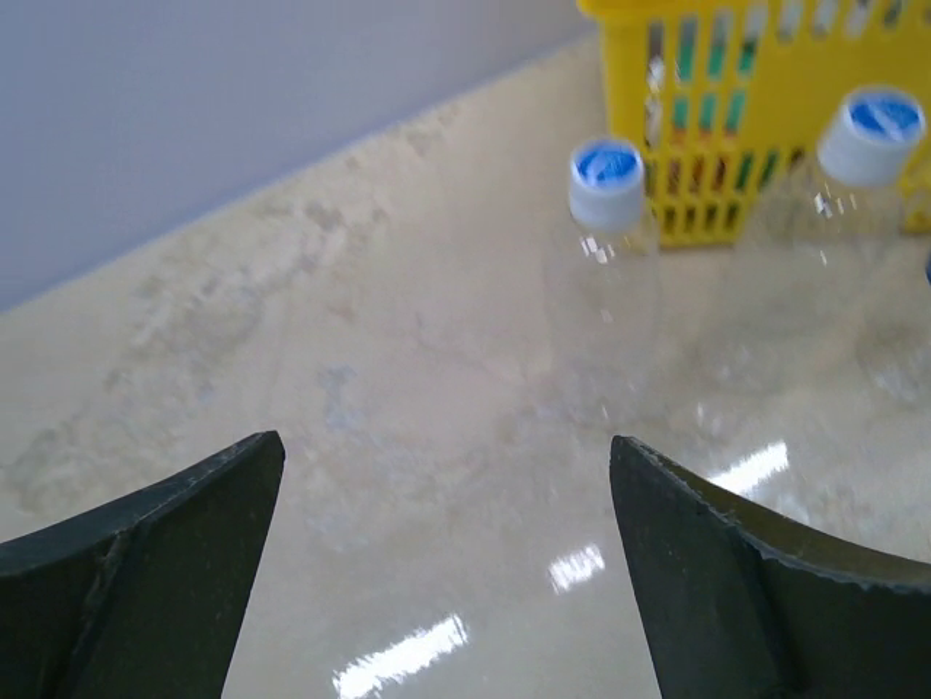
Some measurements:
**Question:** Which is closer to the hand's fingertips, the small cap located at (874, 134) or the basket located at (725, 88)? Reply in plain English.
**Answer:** The small cap is the nearer one.

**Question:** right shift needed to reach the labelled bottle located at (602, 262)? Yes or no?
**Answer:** yes

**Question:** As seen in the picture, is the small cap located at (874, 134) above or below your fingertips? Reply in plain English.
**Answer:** In the picture, the small cap located at (874, 134) is above the fingertips.

